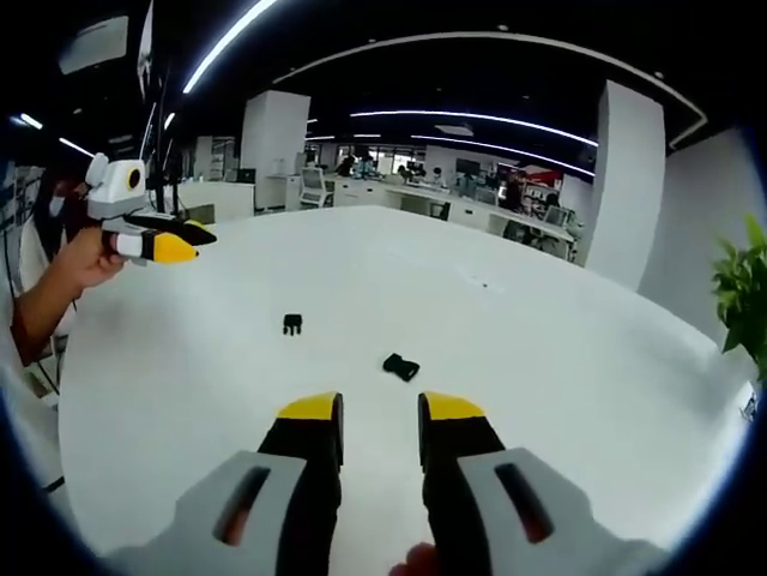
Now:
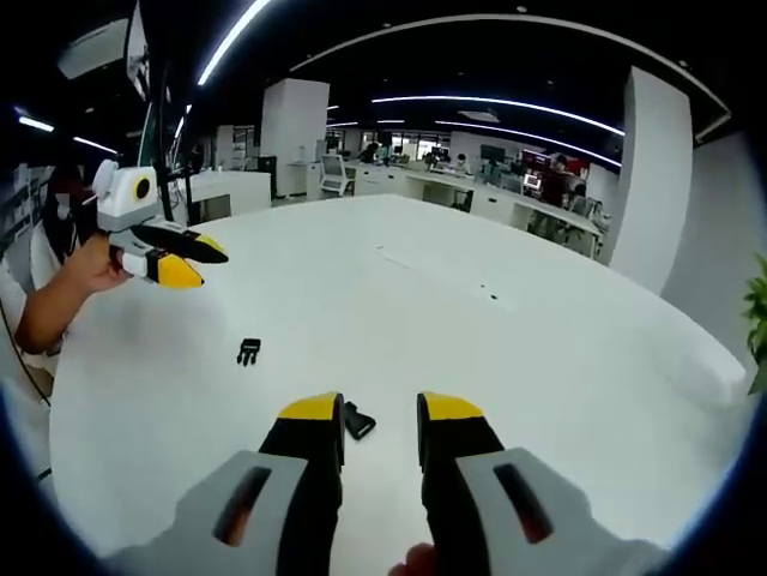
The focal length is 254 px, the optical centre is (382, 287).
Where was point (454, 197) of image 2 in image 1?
[430, 210]
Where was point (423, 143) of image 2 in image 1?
[398, 157]
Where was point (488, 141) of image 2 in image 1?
[463, 154]
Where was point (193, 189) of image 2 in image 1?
[179, 197]
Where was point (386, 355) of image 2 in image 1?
[411, 325]
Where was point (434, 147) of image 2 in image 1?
[409, 161]
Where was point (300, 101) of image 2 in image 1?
[280, 113]
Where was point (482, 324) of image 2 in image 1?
[480, 304]
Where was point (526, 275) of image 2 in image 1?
[509, 271]
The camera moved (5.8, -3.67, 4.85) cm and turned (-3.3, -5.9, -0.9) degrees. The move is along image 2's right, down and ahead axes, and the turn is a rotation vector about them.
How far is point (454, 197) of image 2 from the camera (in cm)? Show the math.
In image 1: (430, 210)
Lens distortion: too large to triangulate
Depth by eye ≈ 294.3 cm
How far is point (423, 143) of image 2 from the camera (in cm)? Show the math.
In image 1: (398, 157)
Lens distortion: too large to triangulate
Depth by eye ≈ 491.7 cm
